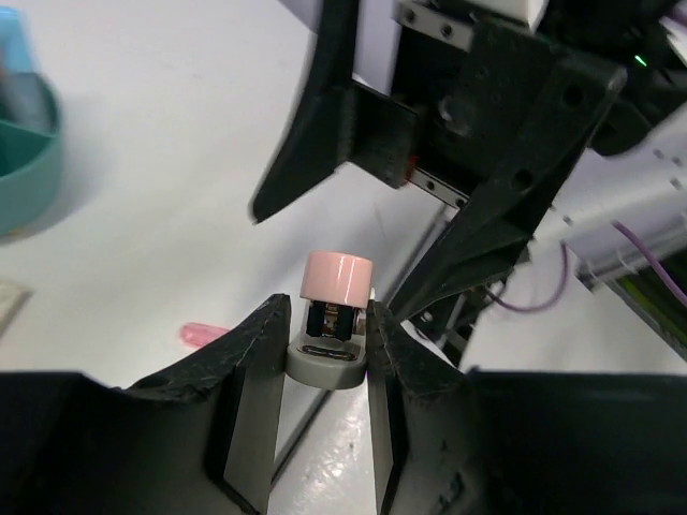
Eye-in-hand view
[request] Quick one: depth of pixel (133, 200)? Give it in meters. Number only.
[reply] 0.431
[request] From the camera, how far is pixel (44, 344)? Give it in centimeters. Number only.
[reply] 33.8
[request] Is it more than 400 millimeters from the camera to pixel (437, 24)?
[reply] No.
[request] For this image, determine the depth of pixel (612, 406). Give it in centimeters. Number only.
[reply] 3.4
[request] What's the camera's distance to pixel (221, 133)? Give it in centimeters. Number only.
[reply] 52.5
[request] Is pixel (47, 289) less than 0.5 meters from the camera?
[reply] Yes.
